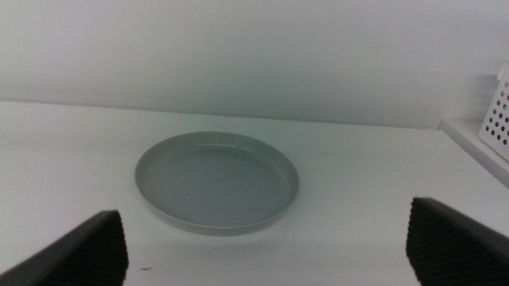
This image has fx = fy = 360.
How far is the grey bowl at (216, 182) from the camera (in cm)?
41.8
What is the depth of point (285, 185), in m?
0.44
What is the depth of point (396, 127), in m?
0.65
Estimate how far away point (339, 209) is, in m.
0.42
